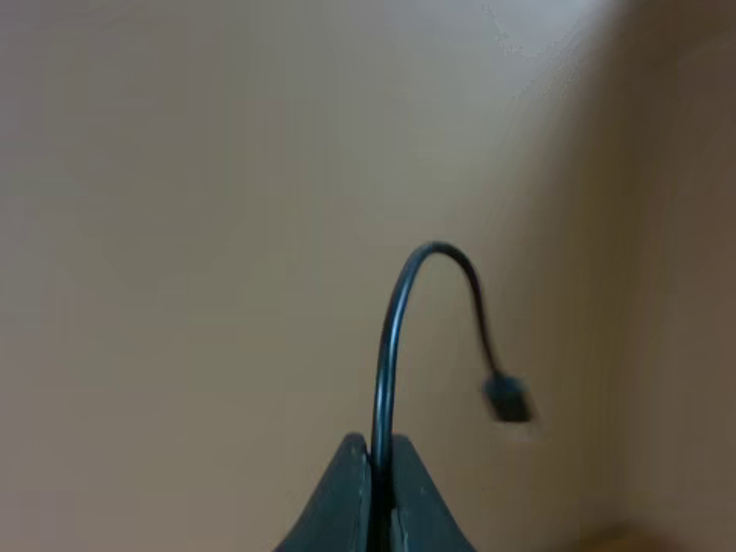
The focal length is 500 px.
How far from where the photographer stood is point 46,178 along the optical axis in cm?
39.8

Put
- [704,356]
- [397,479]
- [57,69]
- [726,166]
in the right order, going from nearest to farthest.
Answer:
1. [397,479]
2. [57,69]
3. [726,166]
4. [704,356]

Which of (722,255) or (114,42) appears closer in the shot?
(114,42)

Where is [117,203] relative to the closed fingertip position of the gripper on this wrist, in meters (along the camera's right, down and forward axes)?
(-0.212, -0.096, 0.324)

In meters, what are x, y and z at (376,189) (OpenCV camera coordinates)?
(0.009, -0.087, 0.500)

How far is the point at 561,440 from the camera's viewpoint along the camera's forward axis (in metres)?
0.644

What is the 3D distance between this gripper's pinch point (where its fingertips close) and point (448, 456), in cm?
53.1

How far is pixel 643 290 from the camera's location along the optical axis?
63.9cm

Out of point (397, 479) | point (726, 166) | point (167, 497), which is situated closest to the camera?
point (397, 479)

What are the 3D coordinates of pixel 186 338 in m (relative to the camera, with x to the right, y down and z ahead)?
(-0.165, 0.057, 0.456)

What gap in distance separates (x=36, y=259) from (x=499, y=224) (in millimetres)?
446

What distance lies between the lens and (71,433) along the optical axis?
0.434 metres

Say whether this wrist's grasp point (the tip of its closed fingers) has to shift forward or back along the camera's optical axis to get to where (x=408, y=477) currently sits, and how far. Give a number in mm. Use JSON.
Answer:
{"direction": "back", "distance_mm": 22}

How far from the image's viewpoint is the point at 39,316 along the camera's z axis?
0.411 metres

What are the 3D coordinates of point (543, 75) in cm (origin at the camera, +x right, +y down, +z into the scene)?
(19.7, -22.4, 55.1)

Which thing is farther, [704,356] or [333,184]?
[704,356]

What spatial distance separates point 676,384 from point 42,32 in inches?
30.11

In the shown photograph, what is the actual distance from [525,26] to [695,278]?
35.8 centimetres

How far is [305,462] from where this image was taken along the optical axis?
51.9cm

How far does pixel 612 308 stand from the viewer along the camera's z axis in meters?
0.639

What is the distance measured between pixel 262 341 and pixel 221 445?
0.359 feet

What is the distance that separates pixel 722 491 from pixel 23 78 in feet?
2.729

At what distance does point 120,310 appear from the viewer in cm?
43.3

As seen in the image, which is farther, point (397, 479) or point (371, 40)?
point (371, 40)

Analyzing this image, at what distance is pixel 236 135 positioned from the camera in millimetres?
445

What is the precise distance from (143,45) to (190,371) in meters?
0.284

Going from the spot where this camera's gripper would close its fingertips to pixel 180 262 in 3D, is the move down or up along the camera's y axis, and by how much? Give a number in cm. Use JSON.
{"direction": "up", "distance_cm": 4.6}
